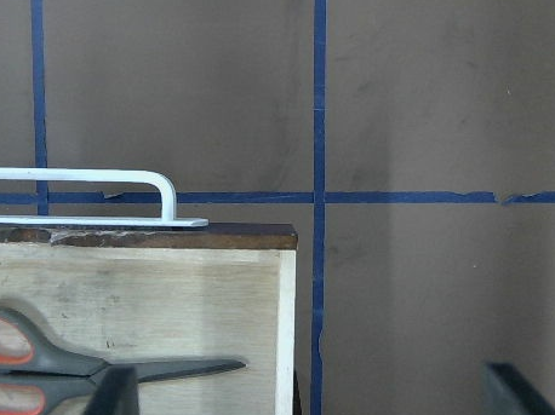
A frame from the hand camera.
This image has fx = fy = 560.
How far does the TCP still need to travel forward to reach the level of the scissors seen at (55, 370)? 21.3 centimeters more.
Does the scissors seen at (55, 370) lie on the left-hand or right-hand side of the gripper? I'd say left.
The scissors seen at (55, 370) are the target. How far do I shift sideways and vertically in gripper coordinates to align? Move 15.4 centimeters left and 9.8 centimeters down.
